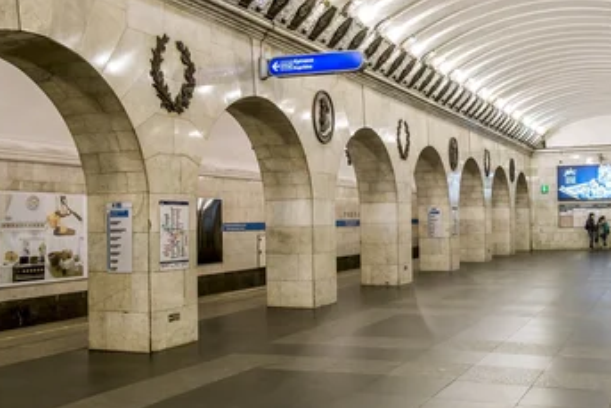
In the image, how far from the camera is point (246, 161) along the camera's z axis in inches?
647

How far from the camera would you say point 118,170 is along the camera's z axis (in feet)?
28.0

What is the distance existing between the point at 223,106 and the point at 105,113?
177 centimetres

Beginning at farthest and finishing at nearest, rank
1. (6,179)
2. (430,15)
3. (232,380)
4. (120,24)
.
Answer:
(430,15)
(6,179)
(120,24)
(232,380)

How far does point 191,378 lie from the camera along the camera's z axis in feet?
22.9

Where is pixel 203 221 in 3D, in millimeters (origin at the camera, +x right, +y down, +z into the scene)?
(-2078, 373, 14919)

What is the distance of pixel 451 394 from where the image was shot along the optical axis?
18.9 ft

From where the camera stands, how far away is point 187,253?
8.99 metres

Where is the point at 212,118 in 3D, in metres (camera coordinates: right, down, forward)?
(-1.19, -1.12, 9.38)

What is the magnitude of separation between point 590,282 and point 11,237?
36.8 ft

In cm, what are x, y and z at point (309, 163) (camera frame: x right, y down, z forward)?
(8, -68, 1167)

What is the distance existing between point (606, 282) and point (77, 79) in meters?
11.5

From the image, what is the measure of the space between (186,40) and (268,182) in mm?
3690

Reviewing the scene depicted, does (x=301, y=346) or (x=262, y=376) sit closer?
(x=262, y=376)

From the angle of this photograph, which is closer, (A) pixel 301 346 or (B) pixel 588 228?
(A) pixel 301 346

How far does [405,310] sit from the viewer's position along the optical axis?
1107 cm

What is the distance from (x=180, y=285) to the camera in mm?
8864

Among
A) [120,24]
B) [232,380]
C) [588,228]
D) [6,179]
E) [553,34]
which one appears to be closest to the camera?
[232,380]

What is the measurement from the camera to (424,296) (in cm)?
1284

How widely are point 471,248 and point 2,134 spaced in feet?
48.4

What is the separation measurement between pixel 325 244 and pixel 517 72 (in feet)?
33.6

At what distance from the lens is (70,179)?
1216 centimetres

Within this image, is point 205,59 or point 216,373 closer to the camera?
point 216,373
